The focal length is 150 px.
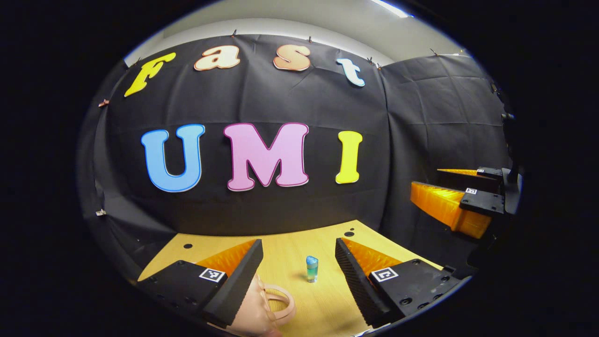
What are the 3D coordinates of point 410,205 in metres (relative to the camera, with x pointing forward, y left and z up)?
(0.696, -0.663, -0.236)

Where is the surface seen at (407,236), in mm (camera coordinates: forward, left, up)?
(678, -683, -472)

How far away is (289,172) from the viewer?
0.629m

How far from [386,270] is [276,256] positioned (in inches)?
22.86

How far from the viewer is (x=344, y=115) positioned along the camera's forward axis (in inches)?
26.53

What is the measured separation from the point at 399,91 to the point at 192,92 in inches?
46.27

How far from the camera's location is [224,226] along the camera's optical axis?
0.619 meters

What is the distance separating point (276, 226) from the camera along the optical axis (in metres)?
0.676

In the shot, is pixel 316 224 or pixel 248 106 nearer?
pixel 248 106

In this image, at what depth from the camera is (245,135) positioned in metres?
0.555

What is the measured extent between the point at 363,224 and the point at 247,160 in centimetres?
71.5

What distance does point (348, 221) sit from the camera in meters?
0.770

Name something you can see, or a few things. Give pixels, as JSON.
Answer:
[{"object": "looped handle", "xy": [269, 304]}]

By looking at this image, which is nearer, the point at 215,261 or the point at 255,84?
the point at 215,261

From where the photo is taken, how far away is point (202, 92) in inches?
18.71

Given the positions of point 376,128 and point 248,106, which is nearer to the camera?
point 248,106

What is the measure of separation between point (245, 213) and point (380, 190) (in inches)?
29.52

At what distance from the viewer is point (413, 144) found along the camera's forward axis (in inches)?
26.48
